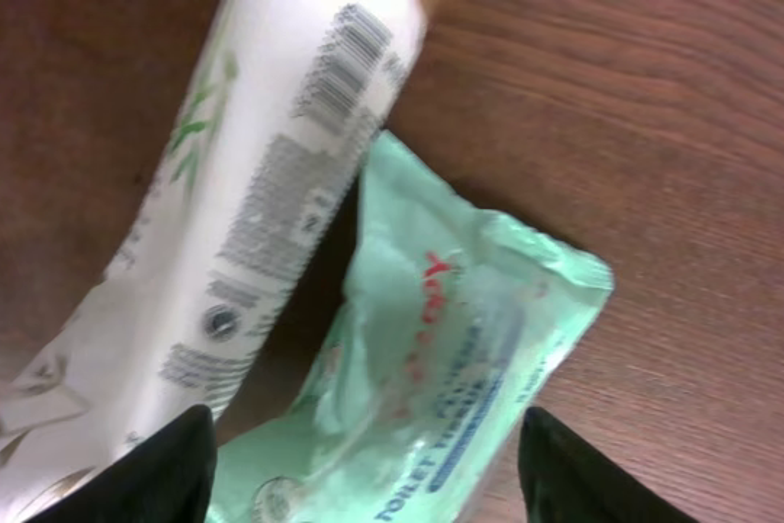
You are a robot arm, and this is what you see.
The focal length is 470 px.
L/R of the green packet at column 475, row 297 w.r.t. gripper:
right
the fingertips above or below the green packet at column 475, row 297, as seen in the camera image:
below
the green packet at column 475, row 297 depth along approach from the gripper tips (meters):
0.026
